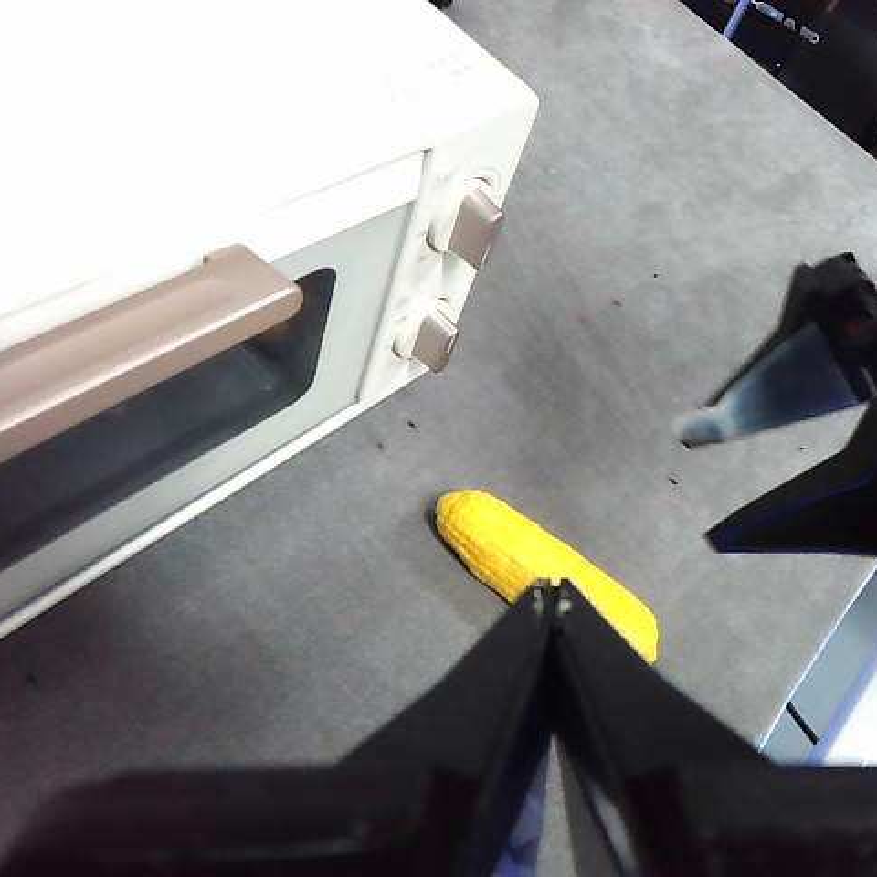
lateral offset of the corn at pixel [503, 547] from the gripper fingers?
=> 2.5 centimetres to the left.
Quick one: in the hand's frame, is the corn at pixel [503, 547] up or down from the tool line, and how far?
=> 12.5 centimetres down.
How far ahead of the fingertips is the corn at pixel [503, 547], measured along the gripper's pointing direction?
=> Approx. 26.5 centimetres.
